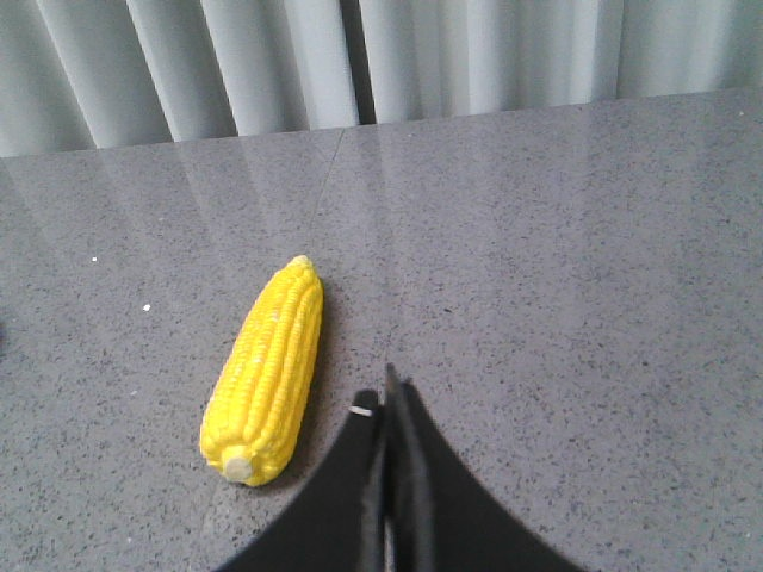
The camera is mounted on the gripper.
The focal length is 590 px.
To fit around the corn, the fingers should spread 4.7 cm.
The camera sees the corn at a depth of 28.7 cm.
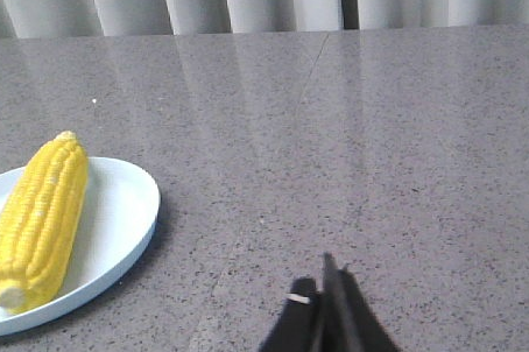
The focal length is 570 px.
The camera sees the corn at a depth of 34.2 cm.
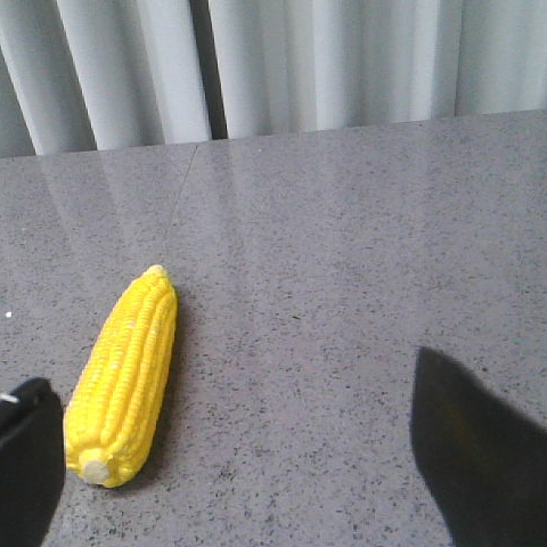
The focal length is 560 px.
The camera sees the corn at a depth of 28.6 cm.
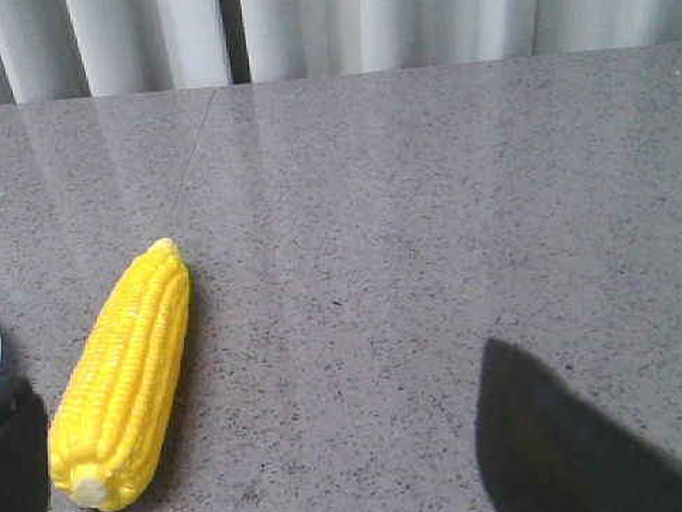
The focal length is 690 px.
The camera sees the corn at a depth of 28.9 cm.
